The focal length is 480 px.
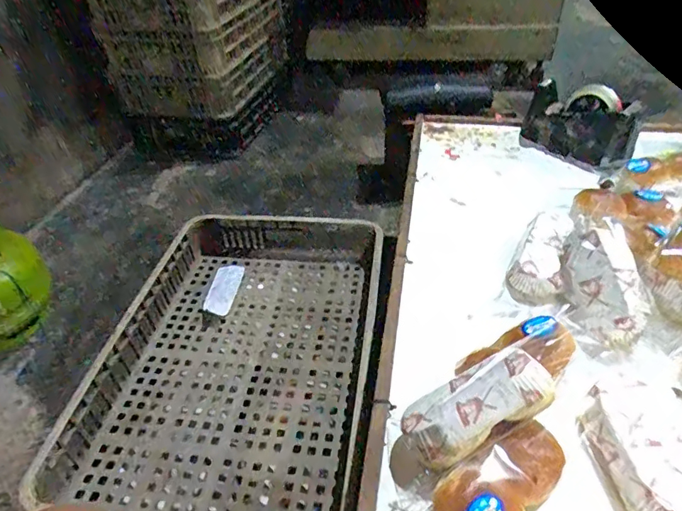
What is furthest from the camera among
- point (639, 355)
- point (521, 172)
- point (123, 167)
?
point (123, 167)

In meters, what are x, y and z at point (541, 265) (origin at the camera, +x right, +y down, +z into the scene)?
(0.256, 0.012, 0.607)

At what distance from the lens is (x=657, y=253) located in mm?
553

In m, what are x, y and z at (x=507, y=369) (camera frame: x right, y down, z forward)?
(0.152, 0.104, 0.435)

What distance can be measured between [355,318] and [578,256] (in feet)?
1.338

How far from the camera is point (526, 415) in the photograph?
1.403ft

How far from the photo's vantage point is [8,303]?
0.957 metres

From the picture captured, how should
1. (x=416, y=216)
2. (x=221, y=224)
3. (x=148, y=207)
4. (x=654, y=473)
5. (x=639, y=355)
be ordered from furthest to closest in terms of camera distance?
(x=148, y=207) > (x=221, y=224) > (x=416, y=216) > (x=639, y=355) > (x=654, y=473)

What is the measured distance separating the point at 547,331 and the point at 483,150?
1.689 feet

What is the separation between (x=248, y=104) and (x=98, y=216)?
0.574 m

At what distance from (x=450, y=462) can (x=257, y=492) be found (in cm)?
33.6

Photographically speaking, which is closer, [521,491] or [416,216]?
[521,491]

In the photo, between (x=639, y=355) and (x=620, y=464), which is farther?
(x=639, y=355)

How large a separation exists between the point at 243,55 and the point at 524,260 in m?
1.109

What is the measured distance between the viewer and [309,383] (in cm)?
78.3

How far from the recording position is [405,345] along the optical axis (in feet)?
1.895

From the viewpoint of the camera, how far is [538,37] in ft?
5.586

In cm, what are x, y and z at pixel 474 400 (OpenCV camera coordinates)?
(12.2, 13.3, 43.5)

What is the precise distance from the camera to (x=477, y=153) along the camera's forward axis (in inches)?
36.52

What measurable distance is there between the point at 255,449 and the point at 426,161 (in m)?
0.577

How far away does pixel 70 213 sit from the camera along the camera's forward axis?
56.24 inches

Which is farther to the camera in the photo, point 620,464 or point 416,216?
point 416,216

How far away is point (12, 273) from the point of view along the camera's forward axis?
95.1 cm
